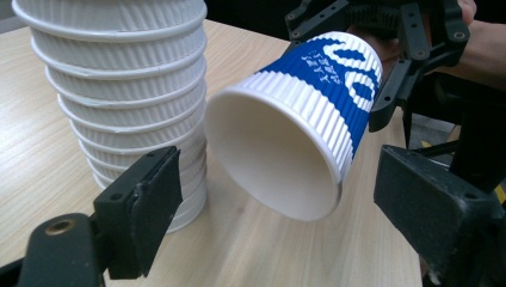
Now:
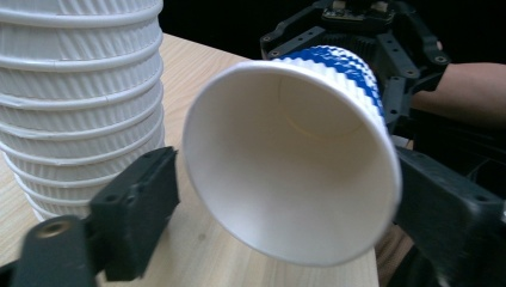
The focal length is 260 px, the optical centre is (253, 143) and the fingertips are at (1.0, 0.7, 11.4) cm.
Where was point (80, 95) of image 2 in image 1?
[136, 65]
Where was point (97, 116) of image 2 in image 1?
[150, 86]
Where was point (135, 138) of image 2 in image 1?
[182, 108]
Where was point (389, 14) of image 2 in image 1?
out of view
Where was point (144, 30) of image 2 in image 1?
[192, 2]
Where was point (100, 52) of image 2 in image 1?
[154, 22]
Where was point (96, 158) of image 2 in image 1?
[148, 127]
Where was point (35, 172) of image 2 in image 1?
[97, 140]
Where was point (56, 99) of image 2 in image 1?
[116, 69]
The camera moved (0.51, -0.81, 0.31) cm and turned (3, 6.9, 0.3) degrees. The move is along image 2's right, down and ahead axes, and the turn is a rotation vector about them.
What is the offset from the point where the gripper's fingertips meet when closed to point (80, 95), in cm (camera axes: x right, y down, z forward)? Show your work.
Same point in image 1: (136, 65)
Lens distortion: small
Corrected for the turn = (136, 65) rotated by (-3, -6.9, -0.3) degrees = (98, 76)
Disparity in y = 76 - 95 = -19 px
Pixels from centre = 76 - 143 = -67 px
Depth = (focal length · move down - pixels from centre · move ahead) / disparity = (260 · (-0.81) - (-67) · 0.31) / (-19) = (-210.6 - (-20.77)) / (-19) = -189.83 / (-19) = 10.0 cm
Right of the camera = (x - centre x) · depth / focal length = (80 - 253) · 10.0 / 260 = -6.7 cm
Down from the camera = (y - centre y) · depth / focal length = (95 - 143) · 10.0 / 260 = -1.8 cm
Offset = (right, down, depth) - fingertips = (-6.7, -1.8, 10.0) - (1.0, 0.7, 11.4) = (-7.7, -2.5, -1.4) cm
Would closing now pinch that exact spot? no
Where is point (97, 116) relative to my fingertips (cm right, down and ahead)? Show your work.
Same point in image 1: (150, 86)
Lens distortion: small
Corrected for the turn = (150, 86) rotated by (-3, -6.9, -0.3) degrees = (113, 98)
Disparity in y = 98 - 116 = -18 px
Pixels from centre = 98 - 143 = -45 px
Depth = (focal length · move down - pixels from centre · move ahead) / disparity = (260 · (-0.81) - (-45) · 0.31) / (-18) = (-210.6 - (-13.95)) / (-18) = -196.65 / (-18) = 10.9 cm
Right of the camera = (x - centre x) · depth / focal length = (97 - 253) · 10.9 / 260 = -6.5 cm
Down from the camera = (y - centre y) · depth / focal length = (116 - 143) · 10.9 / 260 = -1.1 cm
Offset = (right, down, depth) - fingertips = (-6.5, -1.1, 10.9) - (1.0, 0.7, 11.4) = (-7.5, -1.8, -0.5) cm
Would closing now pinch that exact spot? no
